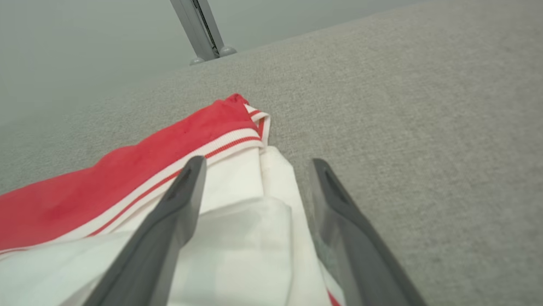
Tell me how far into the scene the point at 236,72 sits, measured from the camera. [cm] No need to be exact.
around 26 cm
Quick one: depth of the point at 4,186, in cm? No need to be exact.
around 22 cm
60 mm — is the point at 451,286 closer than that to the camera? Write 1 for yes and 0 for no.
0
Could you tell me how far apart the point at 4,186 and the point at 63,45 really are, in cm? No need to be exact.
around 47 cm
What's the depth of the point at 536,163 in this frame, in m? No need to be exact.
around 0.12 m
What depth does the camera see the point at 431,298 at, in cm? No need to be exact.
around 10 cm
